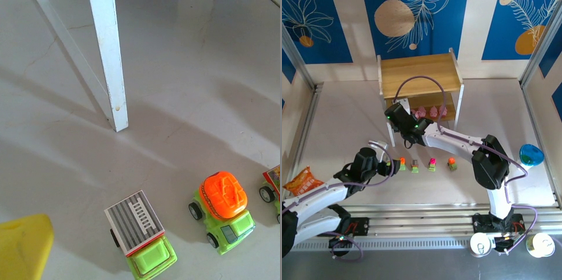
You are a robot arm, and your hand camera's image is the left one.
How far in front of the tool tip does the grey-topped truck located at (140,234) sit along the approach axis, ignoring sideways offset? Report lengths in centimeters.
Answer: About 2.5 cm
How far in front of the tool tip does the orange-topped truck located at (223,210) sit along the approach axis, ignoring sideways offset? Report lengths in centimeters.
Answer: About 4.1 cm
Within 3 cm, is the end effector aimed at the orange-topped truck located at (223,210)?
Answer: No
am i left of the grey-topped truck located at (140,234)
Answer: No
